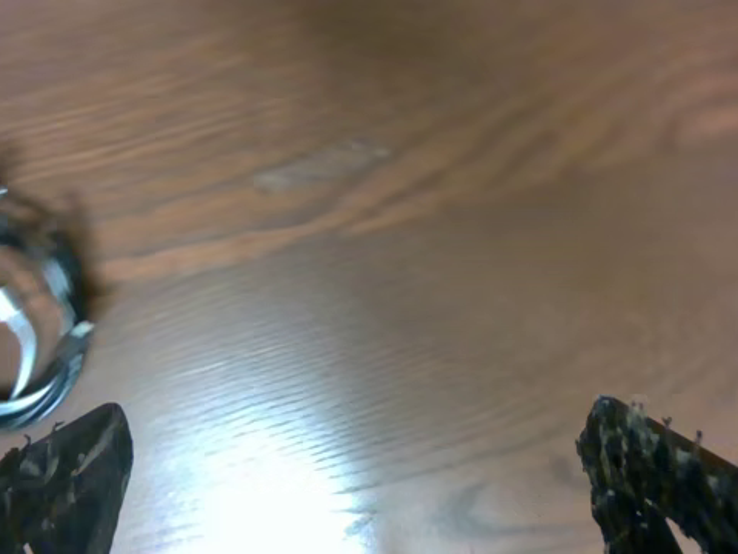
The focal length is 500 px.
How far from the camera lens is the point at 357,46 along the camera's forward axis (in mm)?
300

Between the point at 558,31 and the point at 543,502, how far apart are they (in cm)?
30.6

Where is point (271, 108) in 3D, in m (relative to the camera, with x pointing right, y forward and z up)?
(-0.059, 0.297, 0.101)

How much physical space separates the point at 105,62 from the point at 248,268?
0.146m

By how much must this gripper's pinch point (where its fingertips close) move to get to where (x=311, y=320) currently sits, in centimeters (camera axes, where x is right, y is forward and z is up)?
(-3.2, 21.5, 0.7)

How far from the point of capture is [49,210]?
28.6 cm

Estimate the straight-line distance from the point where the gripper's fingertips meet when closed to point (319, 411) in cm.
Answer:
22.8

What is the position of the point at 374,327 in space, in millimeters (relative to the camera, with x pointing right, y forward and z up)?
(3, 315, -31)

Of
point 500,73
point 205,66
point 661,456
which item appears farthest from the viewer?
point 500,73

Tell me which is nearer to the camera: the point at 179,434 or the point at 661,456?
the point at 661,456

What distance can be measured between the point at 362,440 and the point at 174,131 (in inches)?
8.80

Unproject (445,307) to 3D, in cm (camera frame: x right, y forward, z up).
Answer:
(4.8, 32.0, -1.9)

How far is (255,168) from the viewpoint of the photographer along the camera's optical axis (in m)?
0.299

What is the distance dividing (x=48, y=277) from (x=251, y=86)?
0.533 feet

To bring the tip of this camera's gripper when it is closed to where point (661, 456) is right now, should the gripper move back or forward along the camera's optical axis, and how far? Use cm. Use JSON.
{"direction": "back", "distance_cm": 1.7}

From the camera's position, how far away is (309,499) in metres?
0.320

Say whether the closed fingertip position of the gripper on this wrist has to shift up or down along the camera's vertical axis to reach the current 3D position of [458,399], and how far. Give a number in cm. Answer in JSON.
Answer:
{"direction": "down", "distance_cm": 4.5}

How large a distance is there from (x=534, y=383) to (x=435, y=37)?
22.8 centimetres

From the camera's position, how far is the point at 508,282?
1.061 ft

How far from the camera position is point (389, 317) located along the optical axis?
31.6 centimetres

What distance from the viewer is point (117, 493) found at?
94 mm

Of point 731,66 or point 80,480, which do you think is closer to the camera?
point 80,480

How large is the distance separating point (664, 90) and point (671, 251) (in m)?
0.104

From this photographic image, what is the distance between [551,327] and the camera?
1.081 feet

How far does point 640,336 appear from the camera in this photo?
33.7cm

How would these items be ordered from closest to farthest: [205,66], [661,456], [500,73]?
[661,456] < [205,66] < [500,73]

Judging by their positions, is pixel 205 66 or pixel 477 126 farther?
pixel 477 126
